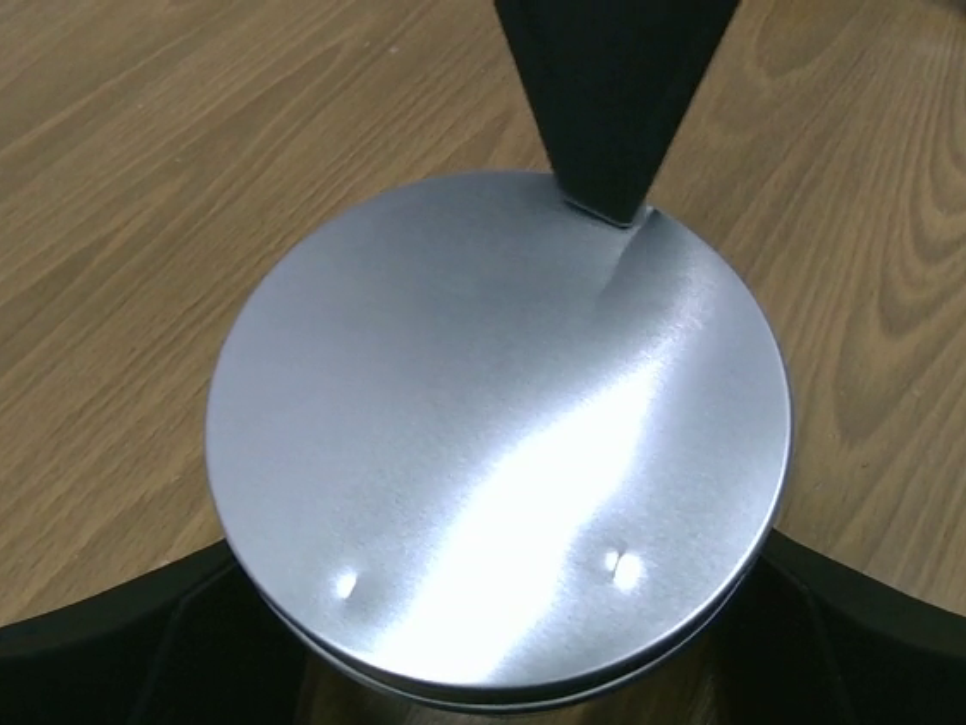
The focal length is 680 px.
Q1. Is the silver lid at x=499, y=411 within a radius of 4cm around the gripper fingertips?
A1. no

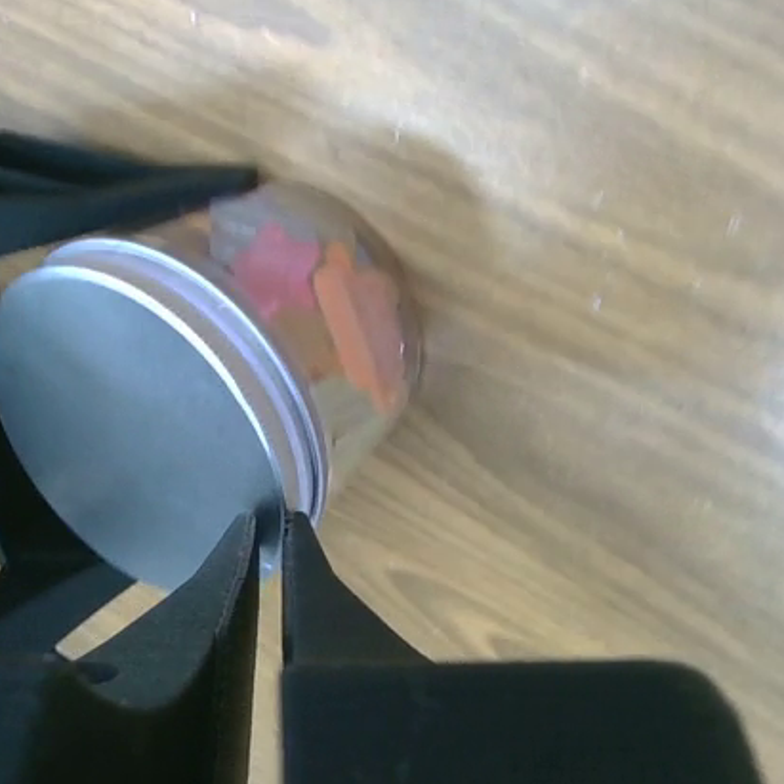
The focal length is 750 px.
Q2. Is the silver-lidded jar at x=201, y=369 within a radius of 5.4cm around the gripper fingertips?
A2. yes

